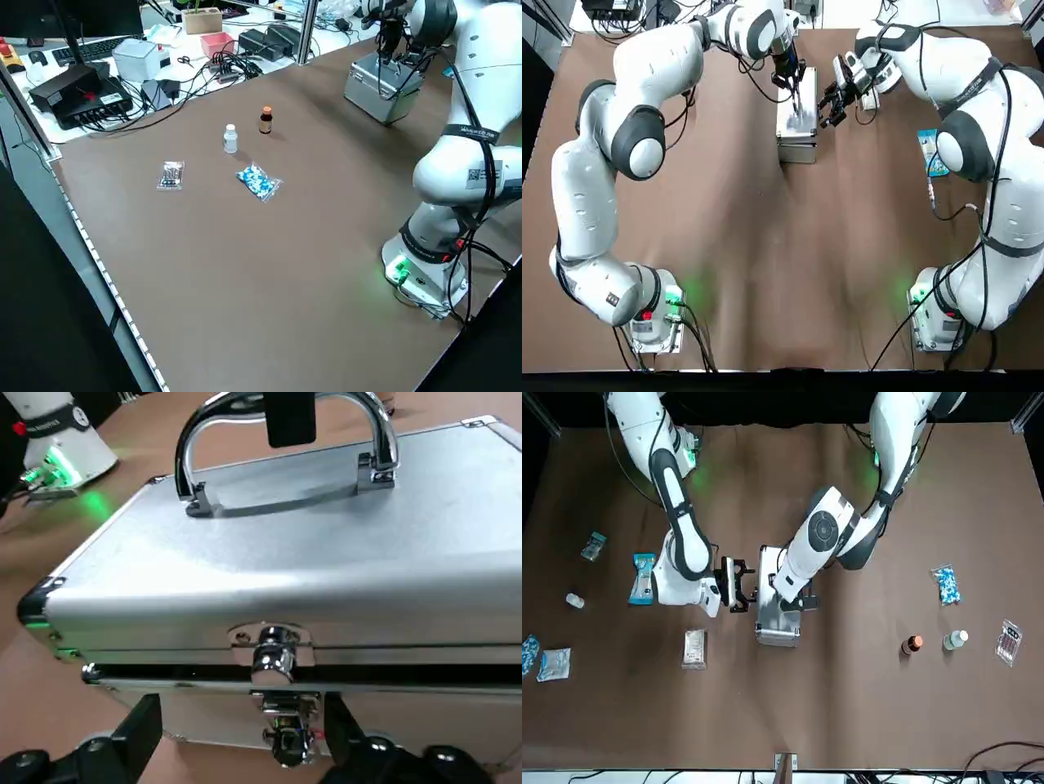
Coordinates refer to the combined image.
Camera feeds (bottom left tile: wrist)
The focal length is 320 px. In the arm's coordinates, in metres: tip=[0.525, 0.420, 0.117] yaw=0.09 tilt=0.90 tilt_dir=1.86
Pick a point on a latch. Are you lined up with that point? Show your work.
Latch: at (276, 655)
Spot straight below the gripper: (244, 700)
Offset right in the image: about 0.027 m
Offset up in the image: about -0.006 m (measured parallel to the ground, though from here the point appears above the landing spot)
Image right, in the arm's axes = (cos(yaw), sin(yaw)) = (cos(0.09), sin(0.09)) = (0.996, 0.090)
Image up, in the arm's axes = (-sin(yaw), cos(yaw)) = (-0.090, 0.996)
Move = offset right * image right + offset up * image up = 0.027 * (0.996, 0.090) + (-0.006) * (-0.090, 0.996) = (0.027, -0.004) m
Target = tip + move = (0.525, 0.420) + (0.027, -0.004) = (0.552, 0.416) m
Length of the move = sqrt(0.027^2 + (-0.004)^2) = 0.027 m
Lined up (within 0.02 m)? 0.027 >= 0.02, so no
